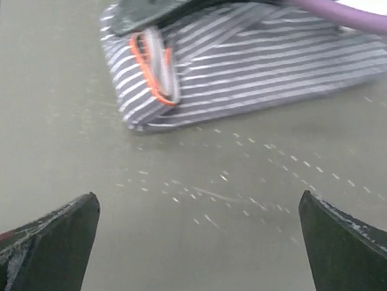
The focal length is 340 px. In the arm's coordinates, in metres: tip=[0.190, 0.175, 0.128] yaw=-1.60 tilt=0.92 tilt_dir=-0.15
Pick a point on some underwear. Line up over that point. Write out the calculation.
Underwear: at (268, 64)
Going straight down, the gripper lands at: (176, 190)
Offset right in the image ~ 0.067 m
Offset up in the image ~ 0.096 m
Image right, in the arm's axes = (cos(yaw), sin(yaw)) = (cos(-1.60), sin(-1.60)) = (-0.029, -1.000)
Image up, in the arm's axes = (-sin(yaw), cos(yaw)) = (1.000, -0.029)
Move = offset right * image right + offset up * image up = 0.067 * (-0.029, -1.000) + 0.096 * (1.000, -0.029) = (0.094, -0.070) m
Goal = tip + move = (0.190, 0.175) + (0.094, -0.070) = (0.284, 0.105) m
Distance to move = sqrt(0.094**2 + (-0.070)**2) = 0.117 m
Lined up to begin with (within 0.02 m)? 0.117 >= 0.02, so no
